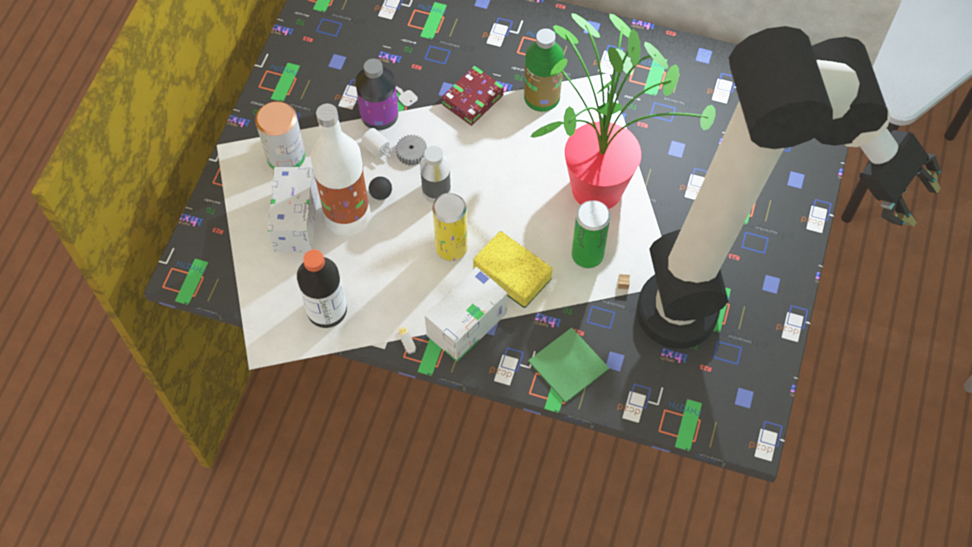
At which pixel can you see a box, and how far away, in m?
(472, 96), 2.185 m

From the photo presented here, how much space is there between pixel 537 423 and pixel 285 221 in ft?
3.541

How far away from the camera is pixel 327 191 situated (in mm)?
1971

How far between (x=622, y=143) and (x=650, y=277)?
8.68 inches

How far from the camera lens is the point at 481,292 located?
6.437 feet

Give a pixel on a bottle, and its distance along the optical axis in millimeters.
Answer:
(434, 173), 2044 millimeters

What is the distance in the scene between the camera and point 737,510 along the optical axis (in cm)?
281.8

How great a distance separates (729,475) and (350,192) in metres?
1.293

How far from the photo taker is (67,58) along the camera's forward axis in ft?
11.125

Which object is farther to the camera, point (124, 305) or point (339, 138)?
point (124, 305)

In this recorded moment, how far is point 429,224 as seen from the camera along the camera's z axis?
210.2 centimetres

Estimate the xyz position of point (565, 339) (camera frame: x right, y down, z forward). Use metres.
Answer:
(0.125, 0.104, 2.000)

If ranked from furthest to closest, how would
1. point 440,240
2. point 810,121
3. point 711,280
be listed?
point 440,240
point 711,280
point 810,121

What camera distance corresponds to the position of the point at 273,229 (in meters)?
2.015

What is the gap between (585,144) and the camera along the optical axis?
2041 mm

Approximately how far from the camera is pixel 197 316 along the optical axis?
2531 mm

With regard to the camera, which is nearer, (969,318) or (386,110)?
(386,110)

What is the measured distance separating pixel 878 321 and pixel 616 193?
1.237m

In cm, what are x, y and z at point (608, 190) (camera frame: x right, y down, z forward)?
(19.5, -13.2, 202.5)
